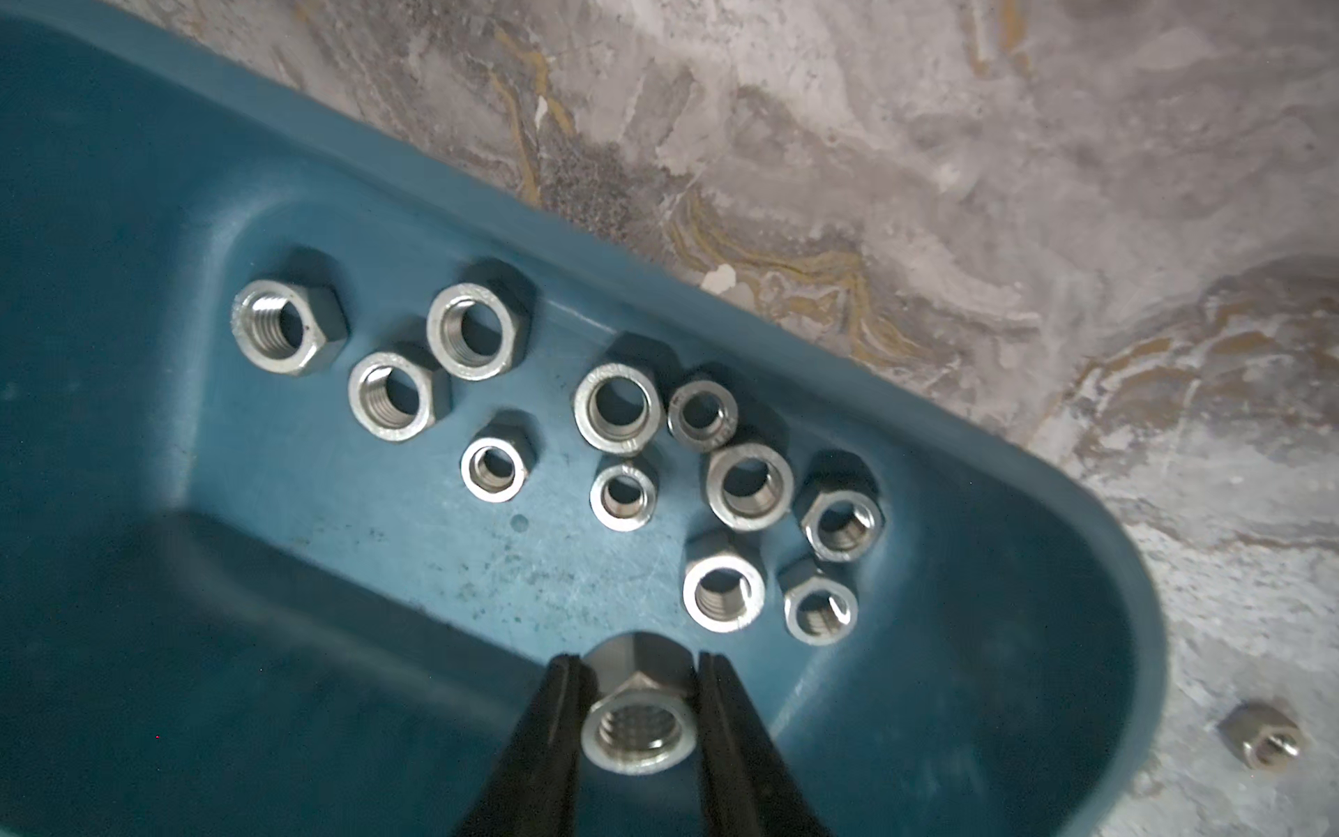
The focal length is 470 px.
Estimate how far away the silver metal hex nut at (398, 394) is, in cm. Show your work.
Physical size: about 2.3 cm
Edge pixels: (398, 351), (398, 441)
Size in pixels = 441 - 351 = 90 px
Depth = focal length * physical size / size in pixels = 470 * 2.3 / 90 = 12.0 cm
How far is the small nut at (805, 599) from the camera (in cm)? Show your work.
Physical size: about 2.5 cm
Edge pixels: (779, 578), (848, 633)
Size in pixels = sqrt((848 - 779)^2 + (633 - 578)^2) = 88 px
Depth = focal length * physical size / size in pixels = 470 * 2.5 / 88 = 13.4 cm
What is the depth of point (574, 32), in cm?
11.7
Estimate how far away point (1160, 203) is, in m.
0.119
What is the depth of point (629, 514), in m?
0.136
